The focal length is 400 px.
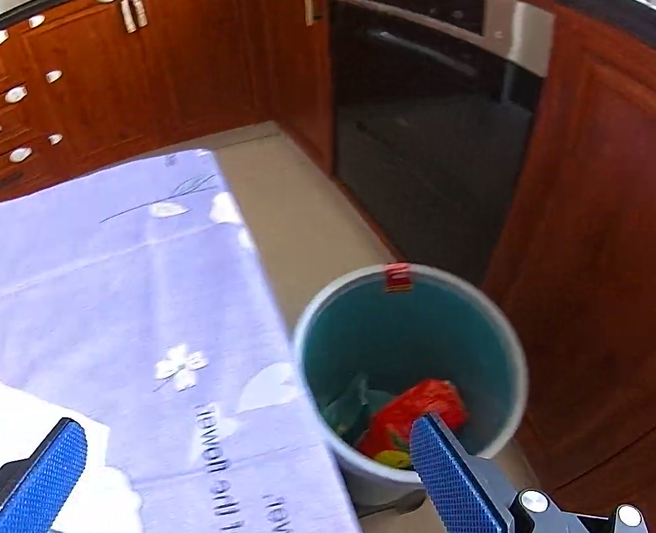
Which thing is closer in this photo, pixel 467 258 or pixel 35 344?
pixel 35 344

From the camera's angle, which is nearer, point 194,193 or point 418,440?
point 418,440

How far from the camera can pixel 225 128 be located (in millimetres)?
1423

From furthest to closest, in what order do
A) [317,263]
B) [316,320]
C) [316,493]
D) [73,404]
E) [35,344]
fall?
[317,263]
[316,320]
[35,344]
[73,404]
[316,493]

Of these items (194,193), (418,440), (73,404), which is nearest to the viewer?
(418,440)

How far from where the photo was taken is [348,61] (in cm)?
82.6

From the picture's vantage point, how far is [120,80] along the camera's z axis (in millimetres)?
1106

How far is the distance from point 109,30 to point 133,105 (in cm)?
30.1

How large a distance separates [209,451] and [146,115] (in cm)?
132.4

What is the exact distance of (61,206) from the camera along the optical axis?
43.0 centimetres

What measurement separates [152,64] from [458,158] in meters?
1.059

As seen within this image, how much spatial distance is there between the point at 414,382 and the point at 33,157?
1405mm

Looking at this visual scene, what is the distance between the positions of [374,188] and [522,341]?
521mm

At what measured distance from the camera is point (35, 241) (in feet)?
1.255

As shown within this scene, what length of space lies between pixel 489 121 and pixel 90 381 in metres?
0.586

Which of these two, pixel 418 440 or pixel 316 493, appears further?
pixel 316 493

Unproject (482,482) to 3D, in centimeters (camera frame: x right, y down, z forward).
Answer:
(3.7, 4.6, 7.4)

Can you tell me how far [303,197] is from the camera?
1233 millimetres

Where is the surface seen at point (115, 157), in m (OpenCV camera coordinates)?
(-0.759, -0.424, 1.276)

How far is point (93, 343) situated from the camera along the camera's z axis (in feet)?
0.949

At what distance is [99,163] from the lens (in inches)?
49.38

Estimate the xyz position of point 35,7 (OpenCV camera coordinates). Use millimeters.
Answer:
(-830, -857, 788)

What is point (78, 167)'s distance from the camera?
4.007ft
